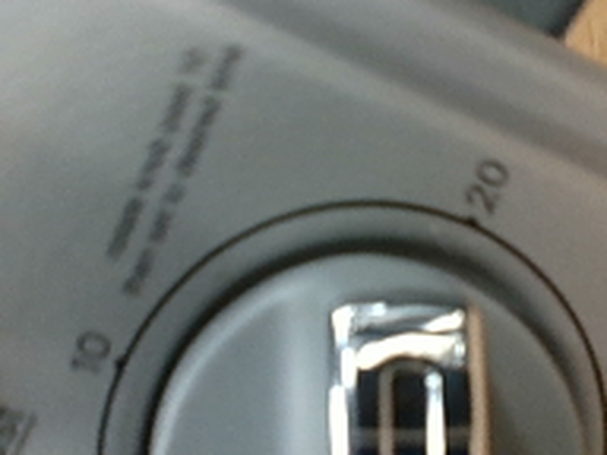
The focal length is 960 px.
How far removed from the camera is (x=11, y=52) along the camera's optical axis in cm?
7.3

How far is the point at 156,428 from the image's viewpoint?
77mm

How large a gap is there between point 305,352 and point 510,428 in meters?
0.018

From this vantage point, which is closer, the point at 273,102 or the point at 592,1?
the point at 273,102

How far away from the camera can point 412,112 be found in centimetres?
7.8

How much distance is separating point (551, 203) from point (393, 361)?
2.0 cm

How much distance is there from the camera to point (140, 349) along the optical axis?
0.254 ft

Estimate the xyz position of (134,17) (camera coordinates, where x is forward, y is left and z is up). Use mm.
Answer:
(74, 13, 16)

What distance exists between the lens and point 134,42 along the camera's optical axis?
7.4 centimetres

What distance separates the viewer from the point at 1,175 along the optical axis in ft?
0.244

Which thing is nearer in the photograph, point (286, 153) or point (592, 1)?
point (286, 153)

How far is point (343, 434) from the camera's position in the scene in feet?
0.237

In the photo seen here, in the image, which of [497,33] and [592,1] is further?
[592,1]

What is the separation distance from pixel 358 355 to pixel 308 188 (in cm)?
1.4

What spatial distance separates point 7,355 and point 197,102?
25 mm

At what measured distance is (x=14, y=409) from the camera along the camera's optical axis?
3.01 inches

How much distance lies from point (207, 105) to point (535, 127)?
2.7 centimetres

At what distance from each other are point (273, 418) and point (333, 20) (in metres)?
0.032

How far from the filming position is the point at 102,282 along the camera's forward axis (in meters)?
0.076

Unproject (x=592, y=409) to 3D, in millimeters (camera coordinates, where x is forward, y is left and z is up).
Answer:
(84, -25, -16)

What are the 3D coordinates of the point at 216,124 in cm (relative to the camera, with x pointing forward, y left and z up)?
(7.6, 0.7, 0.8)
